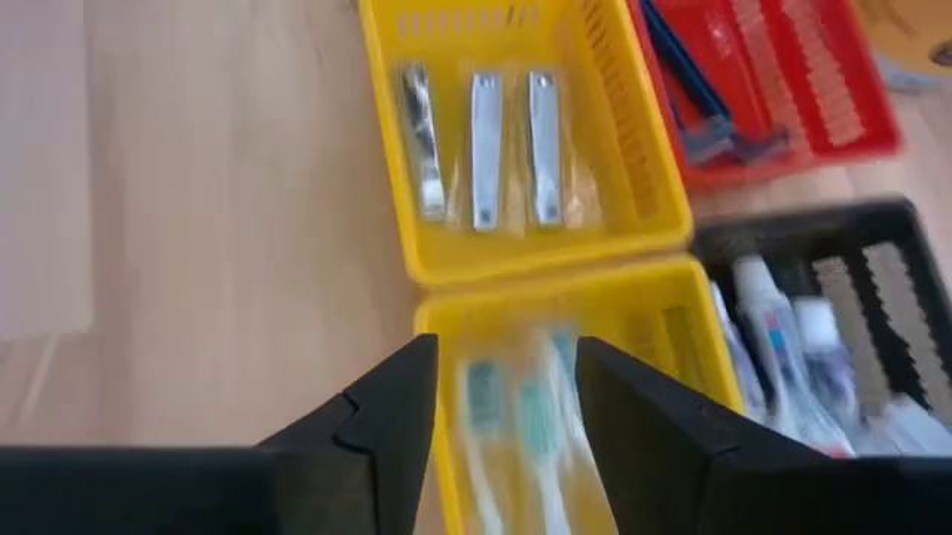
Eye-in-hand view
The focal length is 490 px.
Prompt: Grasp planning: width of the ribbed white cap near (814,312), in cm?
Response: 1.8cm

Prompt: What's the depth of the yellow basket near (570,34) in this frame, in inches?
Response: 9.7in

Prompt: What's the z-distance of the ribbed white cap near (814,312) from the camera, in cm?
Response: 22.4cm

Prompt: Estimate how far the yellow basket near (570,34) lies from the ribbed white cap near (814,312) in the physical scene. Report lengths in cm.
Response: 18.0cm

